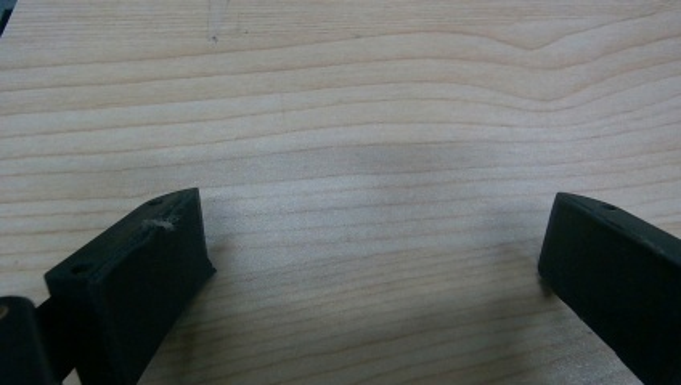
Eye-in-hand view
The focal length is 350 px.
* **depth order pixel <489, 193> vs pixel <18, 56> - farther:** Pixel <18, 56>.
* **pixel <469, 299> depth (from camera):** 93 mm.
* **depth at pixel <517, 169>:** 109 mm.
* **pixel <471, 222> to pixel <498, 209> straight line:** 10 mm.
* **depth at pixel <476, 267>:** 96 mm.
* **pixel <498, 209> distance from viewpoint:** 104 mm.
* **camera depth of pixel <471, 222>:** 102 mm.
